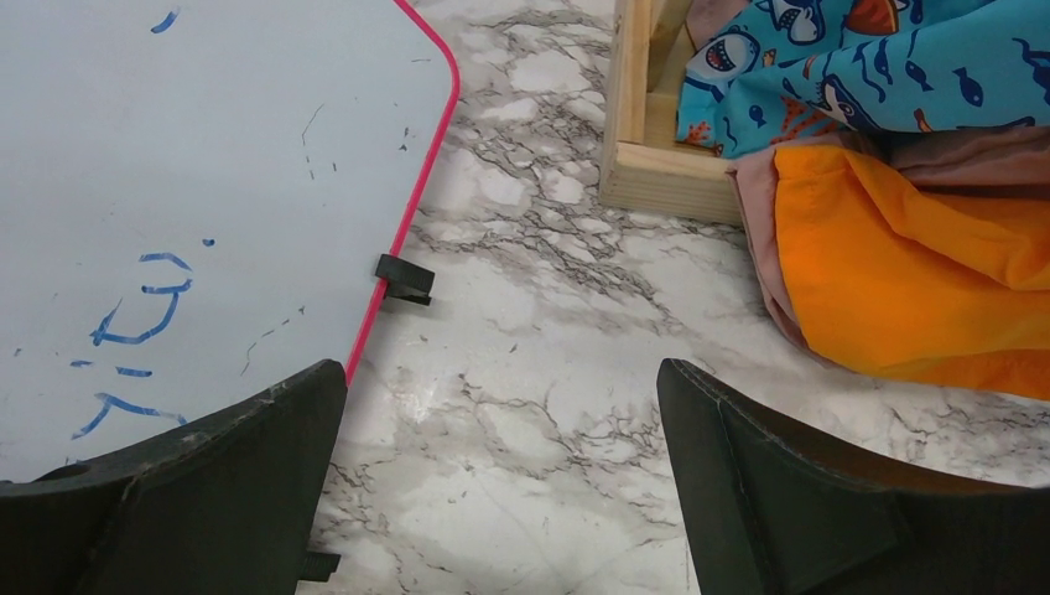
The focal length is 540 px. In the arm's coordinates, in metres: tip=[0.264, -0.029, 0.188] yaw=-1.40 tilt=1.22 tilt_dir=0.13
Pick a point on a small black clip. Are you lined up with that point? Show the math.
Small black clip: at (410, 279)
Spot straight below the gripper: (487, 439)
Error right in the picture ~ -0.044 m
Error up in the picture ~ 0.080 m
Picture right, in the arm's axes = (cos(yaw), sin(yaw)) = (cos(-1.40), sin(-1.40)) = (0.170, -0.985)
Picture up, in the arm's axes = (-sin(yaw), cos(yaw)) = (0.985, 0.170)
Move = error right * picture right + error up * picture up = -0.044 * (0.170, -0.985) + 0.080 * (0.985, 0.170) = (0.071, 0.057) m
Goal = tip + move = (0.264, -0.029) + (0.071, 0.057) = (0.335, 0.028) m
Distance to move = sqrt(0.071**2 + 0.057**2) = 0.091 m
Lined up (within 0.02 m)? 0.091 >= 0.02, so no
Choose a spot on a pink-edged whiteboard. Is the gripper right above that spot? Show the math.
Pink-edged whiteboard: at (224, 124)
Spot straight below the gripper: (487, 439)
Error right in the picture ~ -0.121 m
Error up in the picture ~ 0.122 m
Picture right, in the arm's axes = (cos(yaw), sin(yaw)) = (cos(-1.40), sin(-1.40)) = (0.170, -0.985)
Picture up, in the arm's axes = (-sin(yaw), cos(yaw)) = (0.985, 0.170)
Move = error right * picture right + error up * picture up = -0.121 * (0.170, -0.985) + 0.122 * (0.985, 0.170) = (0.100, 0.140) m
Goal = tip + move = (0.264, -0.029) + (0.100, 0.140) = (0.364, 0.111) m
Distance to move = sqrt(0.100**2 + 0.140**2) = 0.172 m
Lined up (within 0.02 m)? 0.172 >= 0.02, so no
